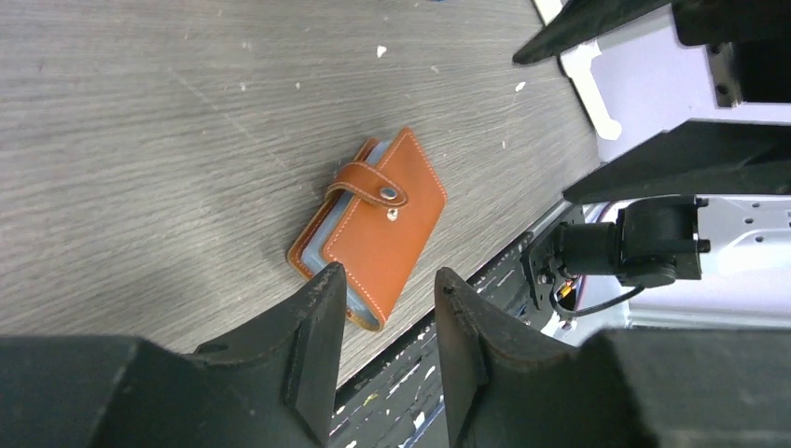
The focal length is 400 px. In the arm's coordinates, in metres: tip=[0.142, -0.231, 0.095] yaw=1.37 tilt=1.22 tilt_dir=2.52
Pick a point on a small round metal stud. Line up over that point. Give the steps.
Small round metal stud: pixel (388, 193)
Spot straight below the gripper: (266, 279)
Error right in the image: about 0.050 m
Error up in the image: about 0.047 m
Image right, in the arm's axes = (cos(yaw), sin(yaw)) = (cos(1.37), sin(1.37)) = (0.199, 0.980)
Image up, in the arm's axes = (-sin(yaw), cos(yaw)) = (-0.980, 0.199)
Move = error right * image right + error up * image up = 0.050 * (0.199, 0.980) + 0.047 * (-0.980, 0.199) = (-0.036, 0.058) m
New position = tip + move = (0.142, -0.231) + (-0.036, 0.058) = (0.106, -0.173) m
Length of the move = sqrt((-0.036)^2 + 0.058^2) = 0.068 m
Lined up already (within 0.02 m)? 0.068 >= 0.02, so no
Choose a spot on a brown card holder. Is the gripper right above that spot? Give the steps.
Brown card holder: pixel (380, 233)
Spot straight below the gripper: (266, 279)
Error right in the image: about 0.050 m
Error up in the image: about 0.025 m
Image right, in the arm's axes = (cos(yaw), sin(yaw)) = (cos(1.37), sin(1.37)) = (0.199, 0.980)
Image up, in the arm's axes = (-sin(yaw), cos(yaw)) = (-0.980, 0.199)
Move = error right * image right + error up * image up = 0.050 * (0.199, 0.980) + 0.025 * (-0.980, 0.199) = (-0.015, 0.054) m
New position = tip + move = (0.142, -0.231) + (-0.015, 0.054) = (0.127, -0.177) m
Length of the move = sqrt((-0.015)^2 + 0.054^2) = 0.056 m
Lined up (within 0.02 m)? 0.056 >= 0.02, so no
